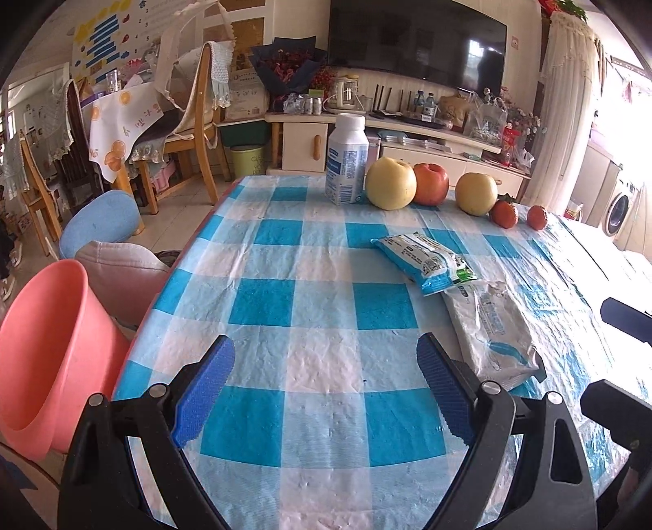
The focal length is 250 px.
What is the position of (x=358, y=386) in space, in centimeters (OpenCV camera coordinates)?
(2.2, 8.4, 16.7)

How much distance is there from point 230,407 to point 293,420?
45 mm

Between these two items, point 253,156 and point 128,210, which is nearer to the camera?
point 128,210

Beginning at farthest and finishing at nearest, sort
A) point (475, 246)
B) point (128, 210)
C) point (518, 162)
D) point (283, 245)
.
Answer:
point (518, 162), point (128, 210), point (475, 246), point (283, 245)

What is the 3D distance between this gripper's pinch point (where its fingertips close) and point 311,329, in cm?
7.4

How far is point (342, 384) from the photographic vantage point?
0.17 m

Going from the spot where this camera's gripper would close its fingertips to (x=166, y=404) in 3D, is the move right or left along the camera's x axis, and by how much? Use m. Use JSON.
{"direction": "left", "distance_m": 0.052}

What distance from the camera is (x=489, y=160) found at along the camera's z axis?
127.6 centimetres

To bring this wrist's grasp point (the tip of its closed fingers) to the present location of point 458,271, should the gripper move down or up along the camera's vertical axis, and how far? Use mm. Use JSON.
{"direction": "up", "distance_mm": 33}

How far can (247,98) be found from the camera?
1154 millimetres

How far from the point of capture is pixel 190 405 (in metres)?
0.07

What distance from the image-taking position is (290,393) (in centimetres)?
15.9

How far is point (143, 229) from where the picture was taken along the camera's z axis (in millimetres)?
1083

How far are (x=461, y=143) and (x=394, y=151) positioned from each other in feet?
1.51

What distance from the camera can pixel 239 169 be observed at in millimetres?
1375

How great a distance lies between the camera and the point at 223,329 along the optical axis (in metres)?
0.20

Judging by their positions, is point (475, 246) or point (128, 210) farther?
point (128, 210)

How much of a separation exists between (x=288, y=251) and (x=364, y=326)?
4.84 inches

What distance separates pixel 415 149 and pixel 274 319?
4.502ft

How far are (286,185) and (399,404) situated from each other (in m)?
0.38

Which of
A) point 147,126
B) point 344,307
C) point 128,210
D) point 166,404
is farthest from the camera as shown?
point 147,126

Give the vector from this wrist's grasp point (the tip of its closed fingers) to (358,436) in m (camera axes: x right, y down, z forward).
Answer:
(0.020, 0.075, 0.007)

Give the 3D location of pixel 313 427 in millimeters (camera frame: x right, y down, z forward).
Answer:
(-10, 104, 142)

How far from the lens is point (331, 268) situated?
0.855ft

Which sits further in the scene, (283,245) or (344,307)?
(283,245)

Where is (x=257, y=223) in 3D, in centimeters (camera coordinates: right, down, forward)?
(-9.2, -6.0, 31.7)

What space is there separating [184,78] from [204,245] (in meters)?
1.40
